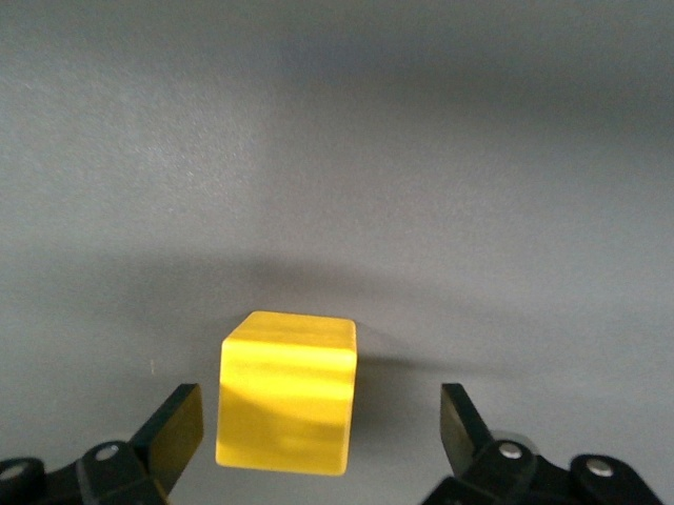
Input: What gripper opening do I need for the block in cm?
Output: 4.8cm
